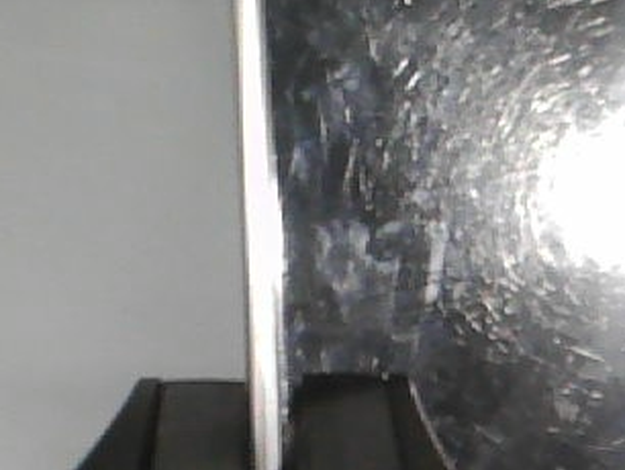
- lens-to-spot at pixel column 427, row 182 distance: 16.0 cm
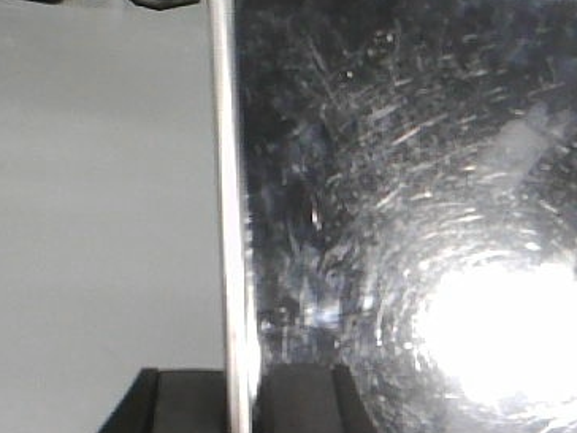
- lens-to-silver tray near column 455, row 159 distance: 18.7 cm
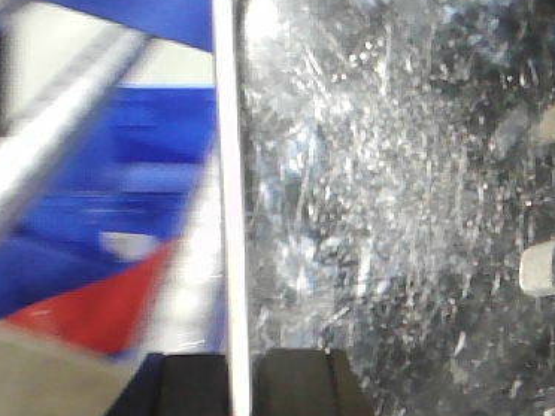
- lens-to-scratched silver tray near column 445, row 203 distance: 18.2 cm
